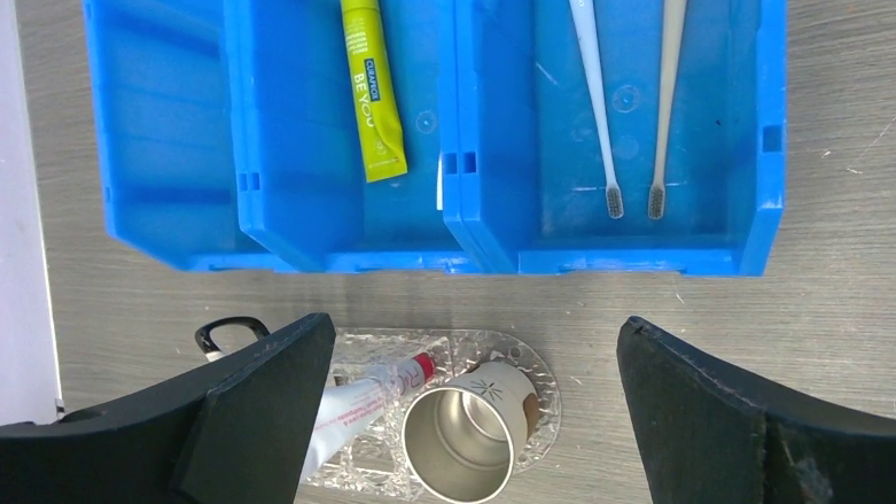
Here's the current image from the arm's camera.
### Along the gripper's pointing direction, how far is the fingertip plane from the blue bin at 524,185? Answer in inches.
6.7 inches

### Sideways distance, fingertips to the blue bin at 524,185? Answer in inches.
1.3 inches to the right

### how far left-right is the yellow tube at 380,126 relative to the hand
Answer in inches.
2.9 inches to the left

